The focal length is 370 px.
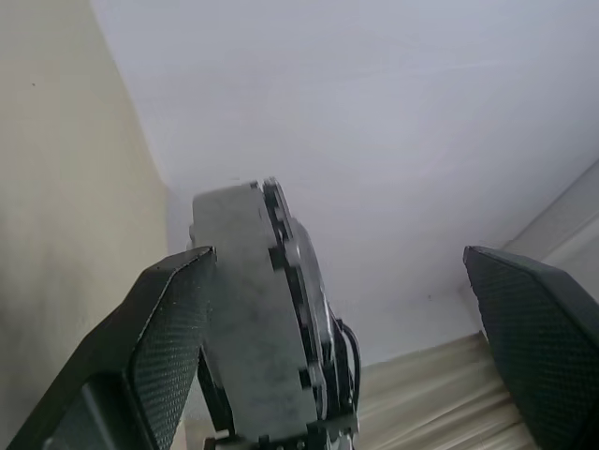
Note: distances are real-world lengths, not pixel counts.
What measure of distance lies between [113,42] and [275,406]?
0.63m

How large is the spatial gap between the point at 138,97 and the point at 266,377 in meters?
0.67

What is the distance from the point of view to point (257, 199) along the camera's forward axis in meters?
0.12

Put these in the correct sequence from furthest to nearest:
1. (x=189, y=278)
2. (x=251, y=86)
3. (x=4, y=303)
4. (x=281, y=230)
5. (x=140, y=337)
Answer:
(x=251, y=86) → (x=4, y=303) → (x=281, y=230) → (x=189, y=278) → (x=140, y=337)

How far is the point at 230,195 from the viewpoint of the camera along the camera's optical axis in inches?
4.83

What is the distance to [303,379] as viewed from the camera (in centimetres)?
10.9

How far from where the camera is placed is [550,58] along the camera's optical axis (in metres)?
0.84

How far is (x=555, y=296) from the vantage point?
0.227ft

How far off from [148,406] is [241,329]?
0.04m

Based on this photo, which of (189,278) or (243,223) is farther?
(243,223)

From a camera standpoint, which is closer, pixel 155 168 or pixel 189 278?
pixel 189 278

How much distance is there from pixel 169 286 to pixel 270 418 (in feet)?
0.21

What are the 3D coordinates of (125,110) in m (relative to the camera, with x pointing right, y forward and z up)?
(-0.292, 0.616, 0.196)

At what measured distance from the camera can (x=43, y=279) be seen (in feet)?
0.73

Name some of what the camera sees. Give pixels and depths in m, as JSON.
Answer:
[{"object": "housing", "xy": [244, 328], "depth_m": 0.105}]

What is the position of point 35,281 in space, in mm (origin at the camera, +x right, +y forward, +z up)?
(-154, 212, -32)

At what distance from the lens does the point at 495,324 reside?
0.288ft

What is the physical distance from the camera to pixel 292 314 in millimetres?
104
